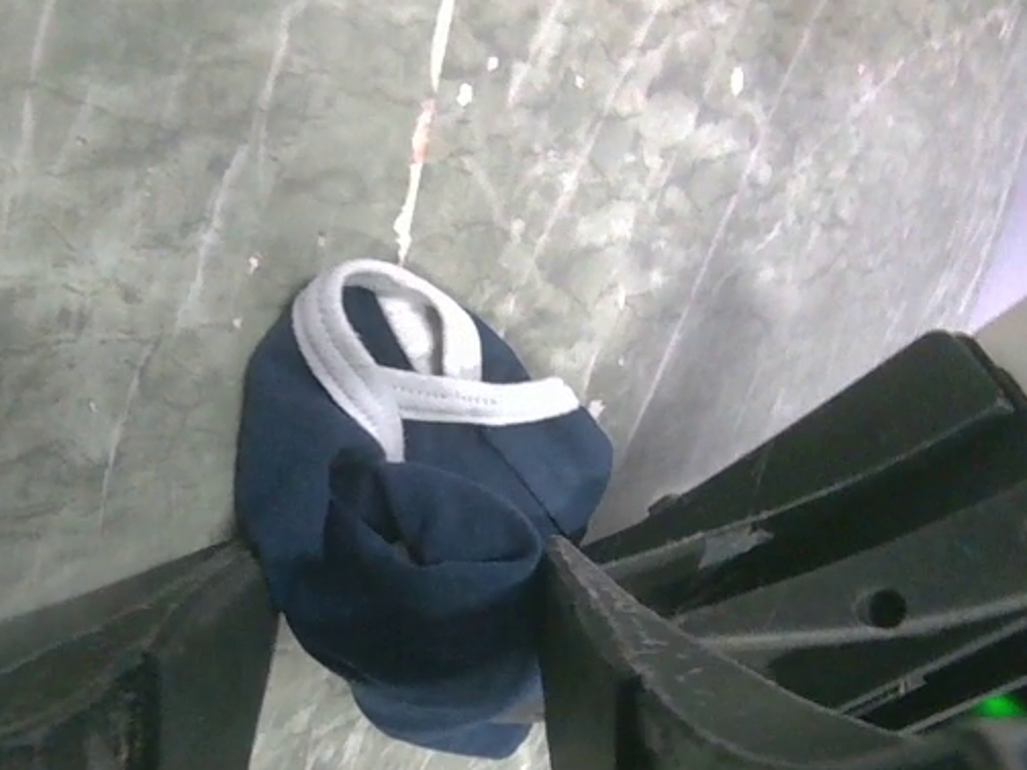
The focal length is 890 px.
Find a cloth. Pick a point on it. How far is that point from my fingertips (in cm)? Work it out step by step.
Where the fingertips would meet: at (394, 548), depth ≈ 14.9 cm
Cloth: at (405, 378), depth ≈ 14.9 cm
Forward = object depth − fingertip depth = 14.9 − 14.9 = 0.0 cm
Right of the fingertips ≈ 0.2 cm
Down from the fingertips ≈ -2.9 cm
Total distance = √(forward² + right² + down²) = √(0.0² + 0.2² + (-2.9)²) = 2.9 cm
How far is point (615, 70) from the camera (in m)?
0.187
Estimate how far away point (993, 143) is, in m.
0.487
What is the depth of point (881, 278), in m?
0.395
